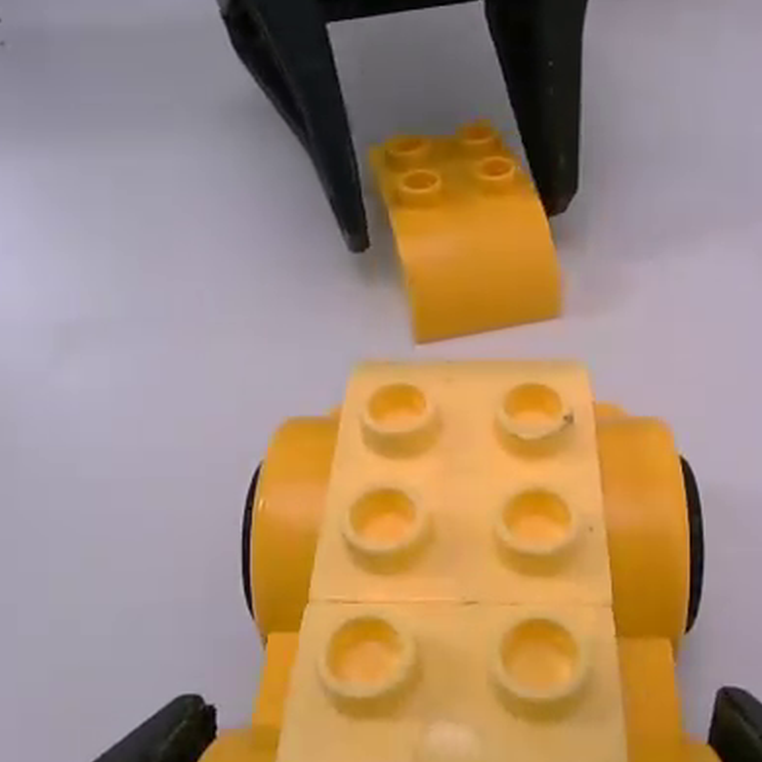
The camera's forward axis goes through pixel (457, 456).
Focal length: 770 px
from the fingertips to the dark wheel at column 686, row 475, what's the x, y, z offset in m? axes are x right, y down, z forward. Answer: (0.030, -0.032, 0.009)
